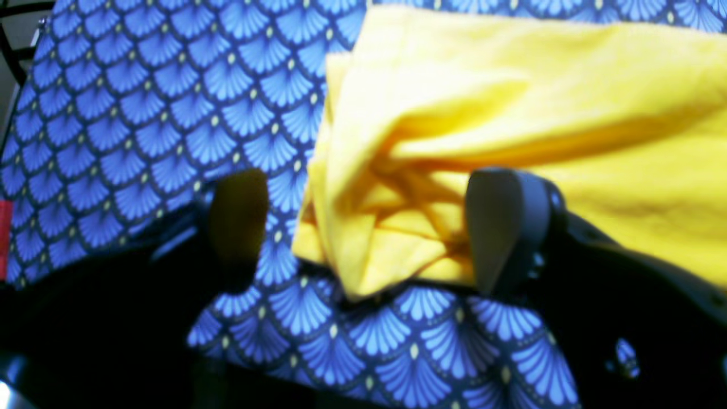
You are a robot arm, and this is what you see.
> What's the camera's distance to the T-shirt located at (x=511, y=101)? No need to be exact.
133 millimeters
> Less than 350 millimeters between the lens and the point at (x=249, y=150)?
Yes
> How much is the distance from the T-shirt located at (x=511, y=101) to the point at (x=413, y=22)? No need to be exact.
61 millimeters
> Let me know the depth of the point at (x=396, y=255). No need to be exact.
139 millimeters
> Measure how much further back the point at (x=103, y=234) is relative to the point at (x=579, y=98). No need to be exact.
57 millimeters
> Find the distance between the point at (x=466, y=88) and the camera. No need to be exact.
131 millimeters
> depth from camera for the point at (x=413, y=22)
No need to be exact.
147 millimeters
